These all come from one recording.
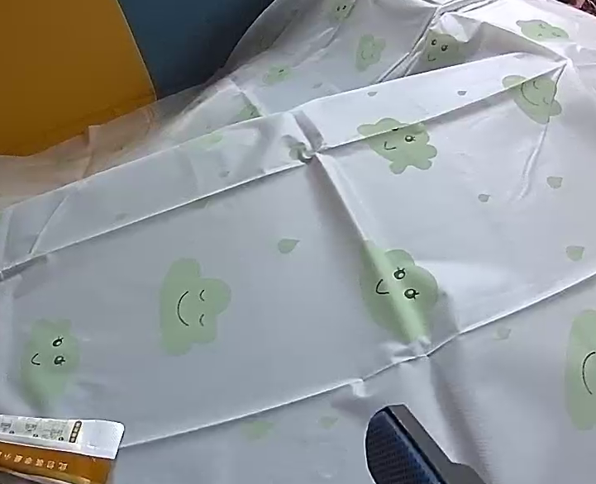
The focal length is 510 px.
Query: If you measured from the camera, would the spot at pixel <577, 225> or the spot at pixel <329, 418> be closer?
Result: The spot at pixel <329, 418>.
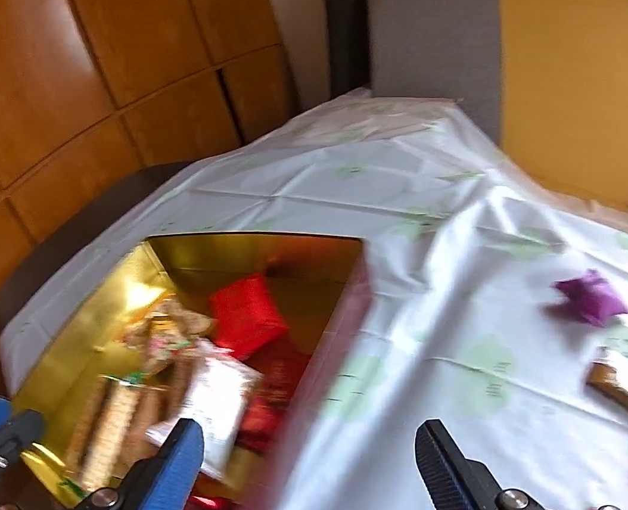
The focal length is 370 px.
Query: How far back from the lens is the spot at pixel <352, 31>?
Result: Roughly 98.4 cm.
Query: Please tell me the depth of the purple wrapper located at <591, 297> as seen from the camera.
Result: Roughly 22.8 cm.
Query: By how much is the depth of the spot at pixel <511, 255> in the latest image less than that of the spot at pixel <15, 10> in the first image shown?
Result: 40.5 cm.
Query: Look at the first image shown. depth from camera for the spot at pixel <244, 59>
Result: Roughly 82.1 cm.
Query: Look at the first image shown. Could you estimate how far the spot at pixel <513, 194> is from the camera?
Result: Roughly 31.4 cm.
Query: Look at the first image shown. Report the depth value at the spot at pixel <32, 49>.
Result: Roughly 76.4 cm.
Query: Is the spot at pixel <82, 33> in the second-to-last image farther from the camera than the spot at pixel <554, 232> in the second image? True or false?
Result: True.
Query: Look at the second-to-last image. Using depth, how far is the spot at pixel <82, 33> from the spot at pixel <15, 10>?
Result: Roughly 13.1 cm.
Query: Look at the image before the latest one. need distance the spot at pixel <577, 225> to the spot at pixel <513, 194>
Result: Roughly 4.8 cm.
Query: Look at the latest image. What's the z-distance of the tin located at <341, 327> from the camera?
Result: Roughly 23.4 cm.
